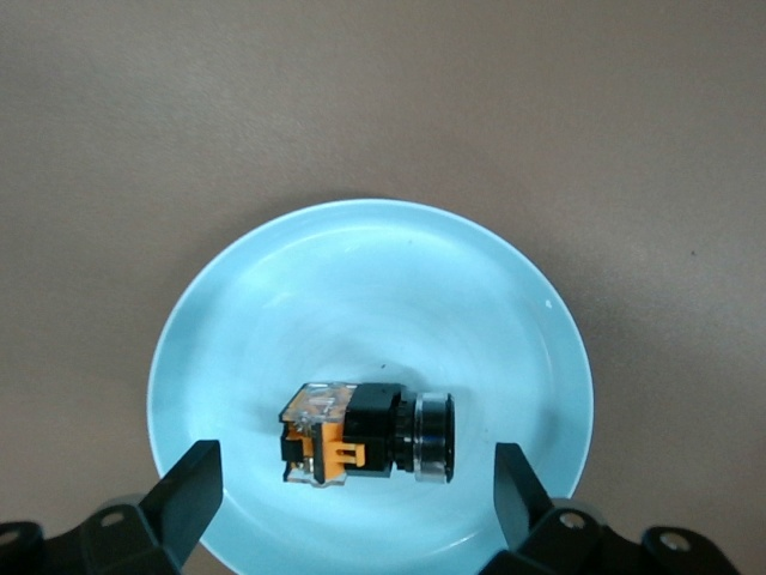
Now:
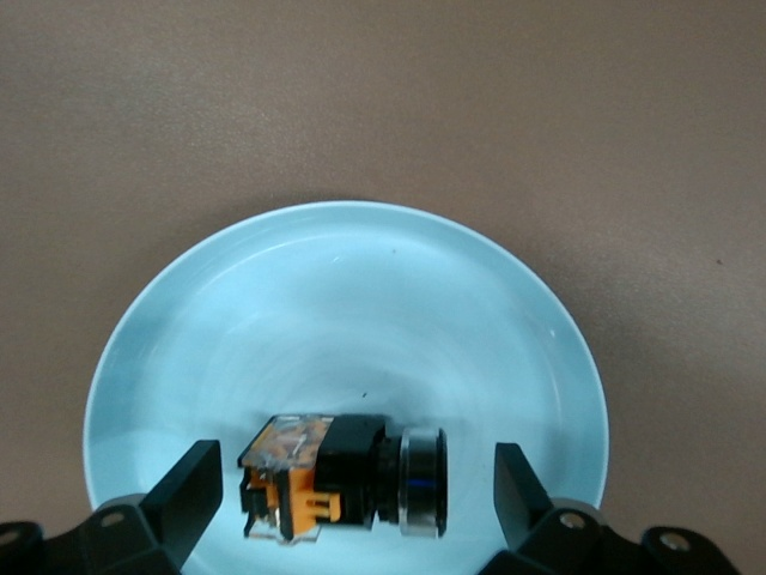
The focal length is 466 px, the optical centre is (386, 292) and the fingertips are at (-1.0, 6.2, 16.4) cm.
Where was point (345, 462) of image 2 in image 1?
[368, 419]
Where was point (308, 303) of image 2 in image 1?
[336, 286]
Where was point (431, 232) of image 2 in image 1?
[442, 226]
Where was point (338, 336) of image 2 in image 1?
[361, 314]
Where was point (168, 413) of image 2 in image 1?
[216, 380]
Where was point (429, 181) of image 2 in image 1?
[440, 182]
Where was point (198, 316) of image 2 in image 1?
[242, 298]
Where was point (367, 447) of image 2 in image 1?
[387, 407]
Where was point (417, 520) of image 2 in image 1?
[429, 468]
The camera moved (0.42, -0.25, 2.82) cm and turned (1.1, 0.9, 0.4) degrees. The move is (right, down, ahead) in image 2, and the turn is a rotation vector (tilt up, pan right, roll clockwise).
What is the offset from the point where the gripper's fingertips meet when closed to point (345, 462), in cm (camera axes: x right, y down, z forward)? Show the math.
Match in image 1: (368, 419)
Lens distortion: small
Corrected for the turn = (368, 419) rotated by (-1.1, -0.9, -0.4) degrees = (361, 429)
Shift in y = 429 - 462 = -33 px
Pixels from centre = 429 - 292 = 137 px
Depth = (focal length * move down - pixels from centre * move ahead) / shift = (466 * (-0.25) - 137 * 2.82) / (-33) = (-116.5 - 386.34) / (-33) = -502.84 / (-33) = 15.2 cm
Right of the camera = (x - centre x) * depth / focal length = (345 - 386) * 15.2 / 466 = -1.3 cm
Down from the camera = (y - centre y) * depth / focal length = (462 - 292) * 15.2 / 466 = 5.5 cm
Offset = (right, down, depth) - fingertips = (-1.3, 5.5, 15.2) - (-1.0, 6.2, 16.4) = (-0.3, -0.7, -1.2) cm
If I closed now, would that point be between the fingertips? yes
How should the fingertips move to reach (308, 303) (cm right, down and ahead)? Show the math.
Match in image 1: (336, 286)
Lens distortion: small
Corrected for the turn = (336, 286) rotated by (-1.1, -0.9, -0.4) degrees = (329, 295)
Shift in x = 329 - 308 = 21 px
Pixels from centre = 329 - 386 = -57 px
Depth = (focal length * move right - pixels from centre * move ahead) / shift = (466 * 0.42 - (-57) * 2.82) / 21 = (195.72 - (-160.74)) / 21 = 356.46 / 21 = 17.0 cm
Right of the camera = (x - centre x) * depth / focal length = (308 - 386) * 17.0 / 466 = -2.8 cm
Down from the camera = (y - centre y) * depth / focal length = (303 - 292) * 17.0 / 466 = 0.4 cm
Offset = (right, down, depth) - fingertips = (-2.8, 0.4, 17.0) - (-1.0, 6.2, 16.4) = (-1.8, -5.8, 0.6) cm
If I closed now, would that point be between the fingertips? no
